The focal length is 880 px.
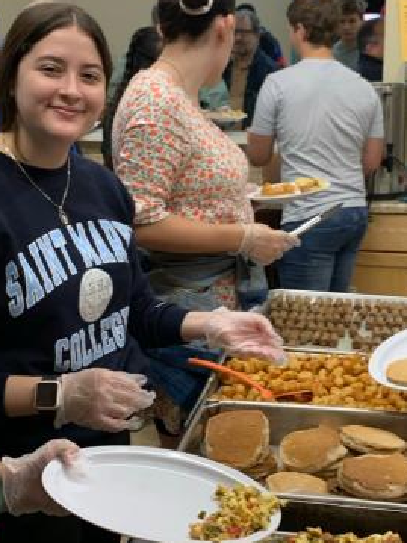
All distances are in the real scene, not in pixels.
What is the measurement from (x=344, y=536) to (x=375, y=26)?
3402mm

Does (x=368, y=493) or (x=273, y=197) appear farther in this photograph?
(x=273, y=197)

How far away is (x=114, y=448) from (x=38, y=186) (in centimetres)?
49

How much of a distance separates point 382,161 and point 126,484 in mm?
2766

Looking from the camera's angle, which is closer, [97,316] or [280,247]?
[97,316]

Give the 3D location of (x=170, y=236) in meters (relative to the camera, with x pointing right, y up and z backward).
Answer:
(-0.08, 0.08, -2.08)

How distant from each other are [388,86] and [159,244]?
7.10 ft

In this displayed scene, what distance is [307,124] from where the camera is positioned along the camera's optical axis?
3.43 metres

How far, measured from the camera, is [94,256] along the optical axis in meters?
1.61

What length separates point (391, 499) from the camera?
4.45ft

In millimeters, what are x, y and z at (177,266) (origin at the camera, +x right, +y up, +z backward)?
(-64, 12, -2247)

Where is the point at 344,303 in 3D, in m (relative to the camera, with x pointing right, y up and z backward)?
(0.40, -0.09, -2.48)

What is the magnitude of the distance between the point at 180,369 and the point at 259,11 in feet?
9.36

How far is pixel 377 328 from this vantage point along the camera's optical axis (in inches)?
91.5

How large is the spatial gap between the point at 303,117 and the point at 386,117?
25.5 inches

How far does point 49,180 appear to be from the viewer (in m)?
1.61

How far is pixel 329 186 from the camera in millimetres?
3422

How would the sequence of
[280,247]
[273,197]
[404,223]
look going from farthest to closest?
[404,223], [273,197], [280,247]

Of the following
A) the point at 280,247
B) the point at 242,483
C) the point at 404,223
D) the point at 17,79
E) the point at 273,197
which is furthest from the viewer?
the point at 404,223

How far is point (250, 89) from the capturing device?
4.46 m

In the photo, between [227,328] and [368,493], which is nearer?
[368,493]

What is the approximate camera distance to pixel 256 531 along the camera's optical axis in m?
1.22

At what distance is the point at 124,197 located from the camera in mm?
1792
